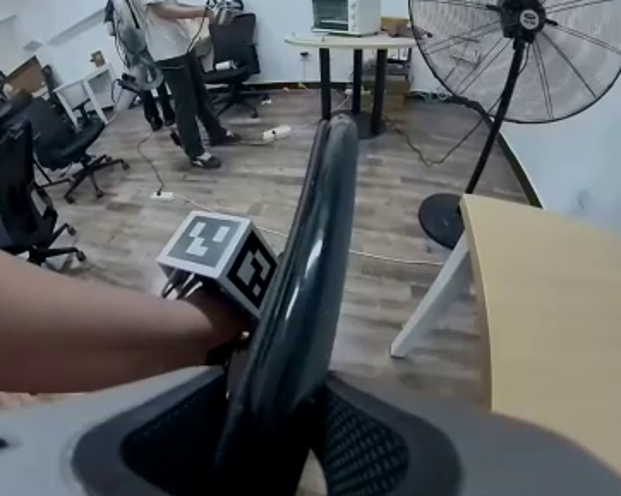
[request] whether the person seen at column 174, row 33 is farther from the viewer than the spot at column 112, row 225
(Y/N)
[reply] N
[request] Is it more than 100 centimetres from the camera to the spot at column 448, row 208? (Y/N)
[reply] Y
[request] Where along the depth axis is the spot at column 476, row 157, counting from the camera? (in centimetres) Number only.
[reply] 185.5
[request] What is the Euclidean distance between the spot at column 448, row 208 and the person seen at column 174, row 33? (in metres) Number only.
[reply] 2.054
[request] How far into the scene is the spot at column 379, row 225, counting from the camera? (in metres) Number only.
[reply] 1.444
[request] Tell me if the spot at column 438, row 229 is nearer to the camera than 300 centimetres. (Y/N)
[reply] Y
